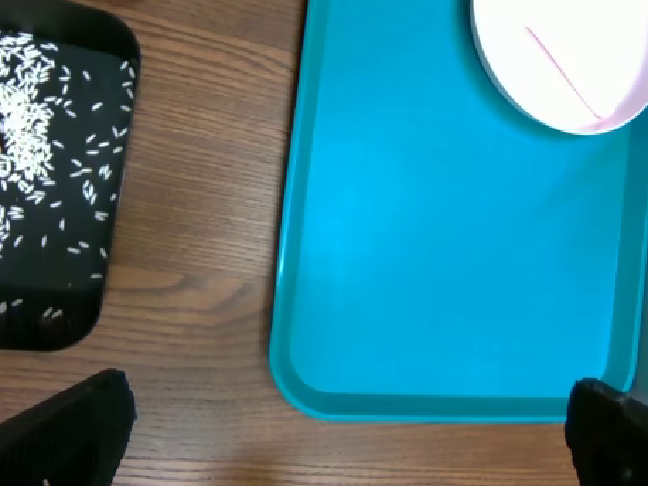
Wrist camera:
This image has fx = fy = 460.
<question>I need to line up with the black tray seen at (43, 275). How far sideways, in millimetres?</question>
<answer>left 184 mm</answer>
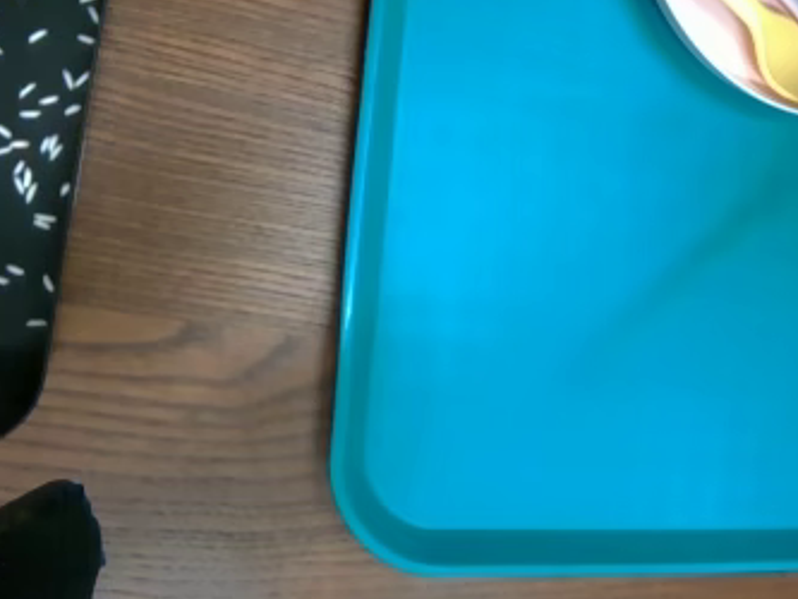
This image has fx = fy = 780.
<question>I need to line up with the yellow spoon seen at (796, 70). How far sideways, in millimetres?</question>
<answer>right 150 mm</answer>
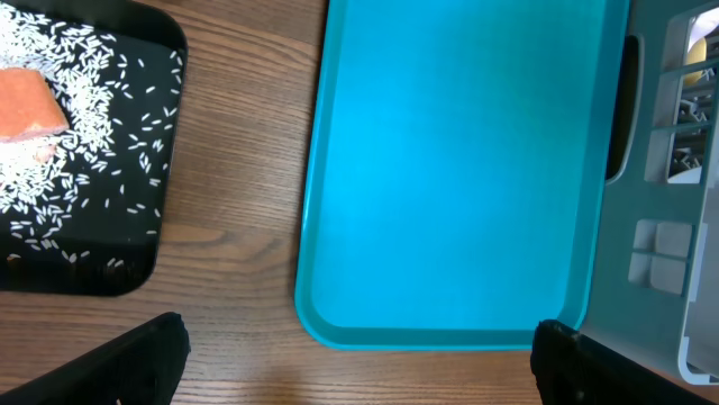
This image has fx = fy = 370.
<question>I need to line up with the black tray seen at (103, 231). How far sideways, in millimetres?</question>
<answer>left 184 mm</answer>
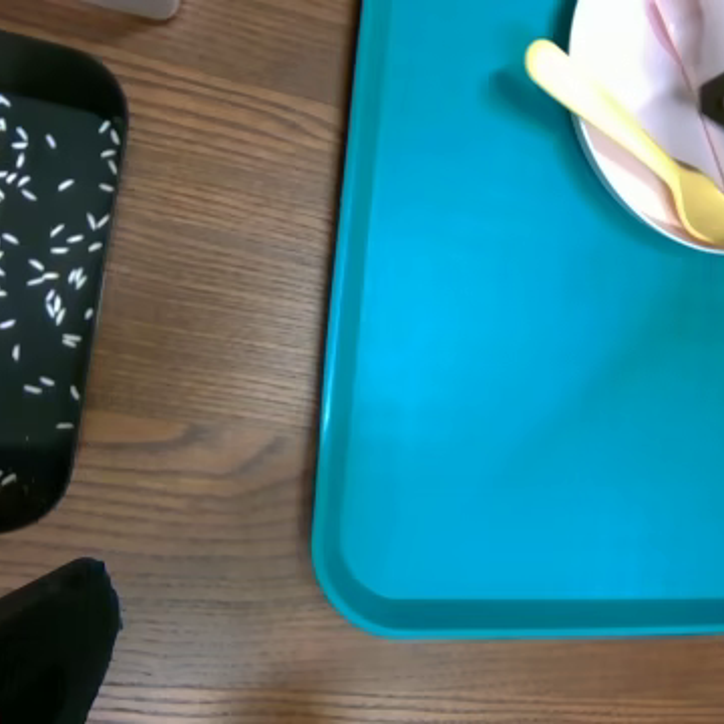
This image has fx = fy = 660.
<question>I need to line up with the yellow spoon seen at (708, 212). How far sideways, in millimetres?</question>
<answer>right 154 mm</answer>
